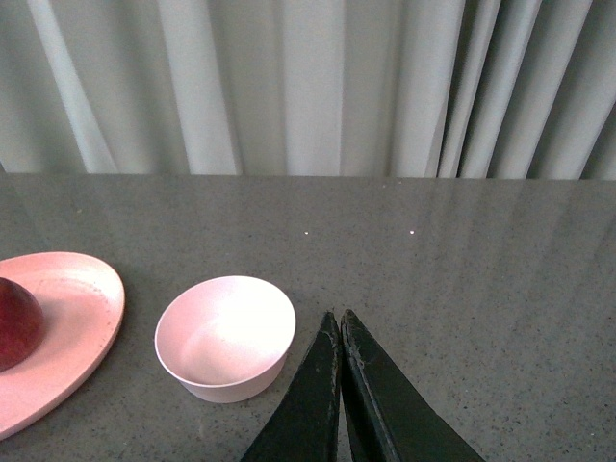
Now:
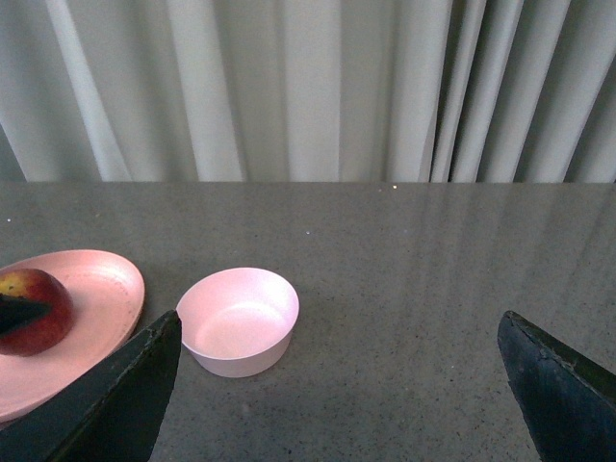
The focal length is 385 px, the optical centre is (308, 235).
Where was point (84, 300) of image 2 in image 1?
[58, 309]
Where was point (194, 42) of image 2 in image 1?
[184, 23]
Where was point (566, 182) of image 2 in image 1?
[583, 179]
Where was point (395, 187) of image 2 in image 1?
[400, 182]
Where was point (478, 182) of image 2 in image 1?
[489, 178]
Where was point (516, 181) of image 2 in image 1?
[529, 177]
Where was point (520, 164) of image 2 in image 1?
[533, 159]
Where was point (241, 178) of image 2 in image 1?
[235, 171]
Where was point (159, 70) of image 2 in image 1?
[146, 54]
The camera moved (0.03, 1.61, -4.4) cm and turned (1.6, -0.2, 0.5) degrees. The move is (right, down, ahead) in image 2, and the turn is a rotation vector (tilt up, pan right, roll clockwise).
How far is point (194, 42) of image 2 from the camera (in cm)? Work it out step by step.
In image 1: (184, 23)
Lens distortion: small
With the camera's turn undone = (184, 23) rotated by (-1.6, 0.2, -0.5) degrees = (186, 38)
Disparity in x = 186 - 194 = -8 px, too small to triangulate
Depth ≈ 59.2 cm
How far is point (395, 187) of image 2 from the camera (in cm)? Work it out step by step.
In image 1: (400, 182)
Lens distortion: small
With the camera's turn undone = (400, 182) rotated by (-1.6, 0.2, -0.5) degrees = (401, 192)
Disparity in x = 401 - 395 = 6 px, too small to triangulate
Depth ≈ 72.1 cm
